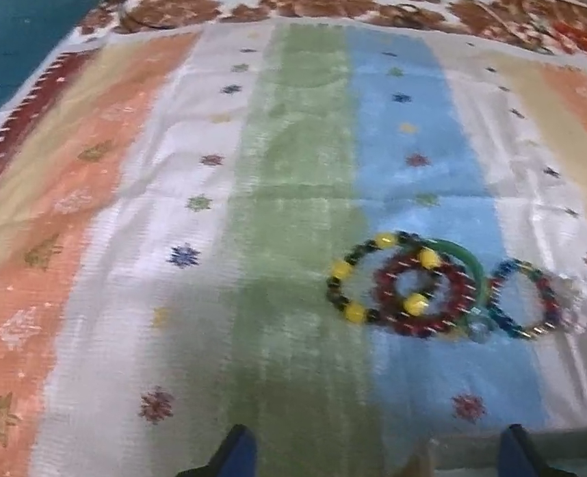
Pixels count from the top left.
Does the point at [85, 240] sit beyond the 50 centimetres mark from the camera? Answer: nope
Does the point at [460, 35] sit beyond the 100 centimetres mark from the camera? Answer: nope
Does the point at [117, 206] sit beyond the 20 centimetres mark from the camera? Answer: yep
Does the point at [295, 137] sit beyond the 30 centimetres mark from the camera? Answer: yep
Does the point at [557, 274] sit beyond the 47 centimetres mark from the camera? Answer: nope
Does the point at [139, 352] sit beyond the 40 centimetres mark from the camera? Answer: nope
